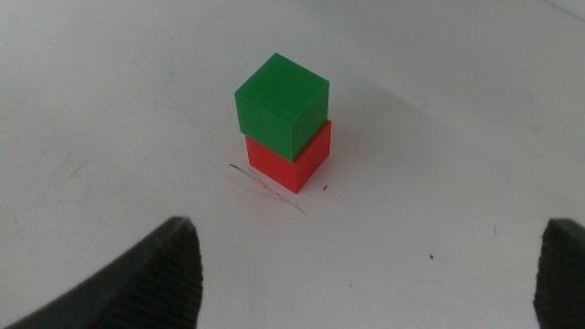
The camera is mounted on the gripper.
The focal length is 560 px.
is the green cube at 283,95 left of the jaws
Yes.
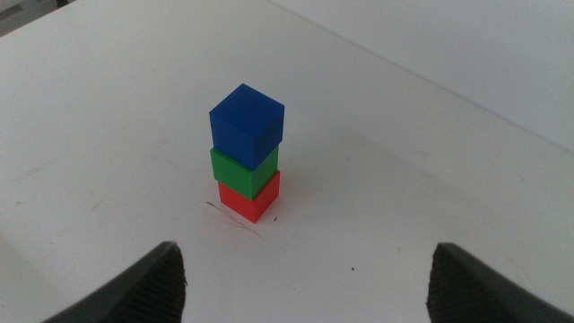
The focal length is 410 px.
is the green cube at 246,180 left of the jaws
Yes.
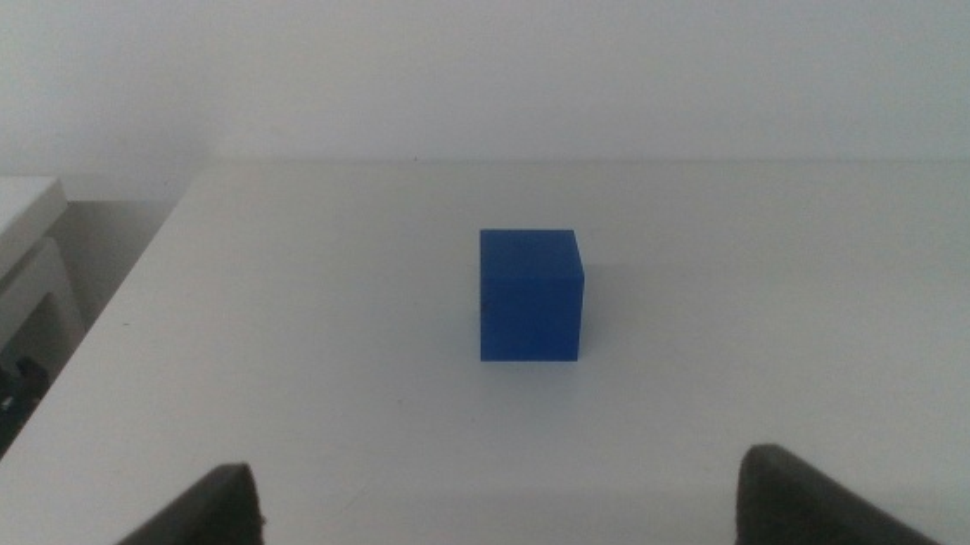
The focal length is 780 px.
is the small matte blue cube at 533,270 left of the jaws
No.
